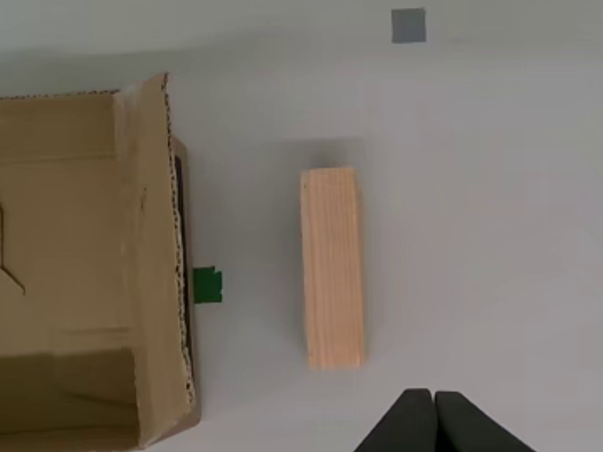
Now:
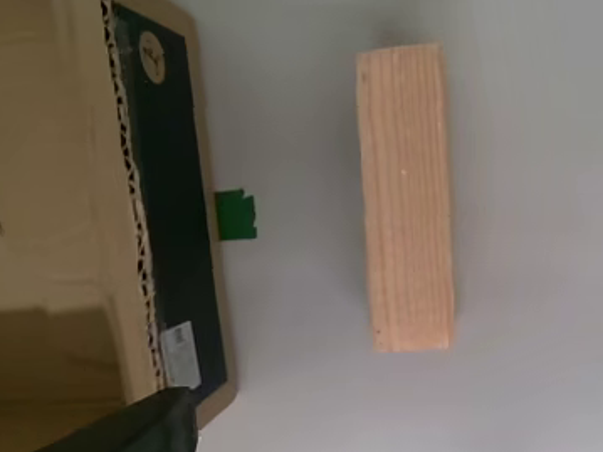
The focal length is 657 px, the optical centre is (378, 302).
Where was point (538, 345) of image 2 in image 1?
[426, 378]
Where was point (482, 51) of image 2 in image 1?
[384, 177]
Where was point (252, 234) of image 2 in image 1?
[219, 299]
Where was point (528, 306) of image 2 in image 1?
[418, 350]
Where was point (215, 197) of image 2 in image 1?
[193, 272]
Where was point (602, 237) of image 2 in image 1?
[467, 301]
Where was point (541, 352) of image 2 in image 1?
[428, 383]
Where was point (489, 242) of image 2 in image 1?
[390, 305]
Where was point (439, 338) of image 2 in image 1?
[353, 359]
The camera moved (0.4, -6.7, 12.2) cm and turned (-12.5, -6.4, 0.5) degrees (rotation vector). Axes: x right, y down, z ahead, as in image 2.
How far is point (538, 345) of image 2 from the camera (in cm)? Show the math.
Match in image 1: (426, 378)
Lens distortion: small
With the camera's turn undone = (426, 378) rotated by (12.5, 6.4, -0.5) degrees = (501, 233)
Shift in y = 233 - 345 = -112 px
Pixels from centre = 233 - 302 = -69 px
Depth = (focal length × move down - pixels from centre × move ahead) / shift = (657 × (-6.7) - (-69) × 12.2) / (-112) = (-4401.9 - (-841.8)) / (-112) = -3560.1 / (-112) = 31.8 cm
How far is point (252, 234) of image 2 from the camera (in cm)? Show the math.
Match in image 1: (219, 299)
Lens distortion: small
With the camera's turn undone = (219, 299) rotated by (12.5, 6.4, -0.5) degrees = (292, 156)
Shift in y = 156 - 234 = -78 px
Pixels from centre = 156 - 302 = -146 px
Depth = (focal length × move down - pixels from centre × move ahead) / shift = (657 × (-6.7) - (-146) × 12.2) / (-78) = (-4401.9 - (-1781.2)) / (-78) = -2620.7 / (-78) = 33.6 cm
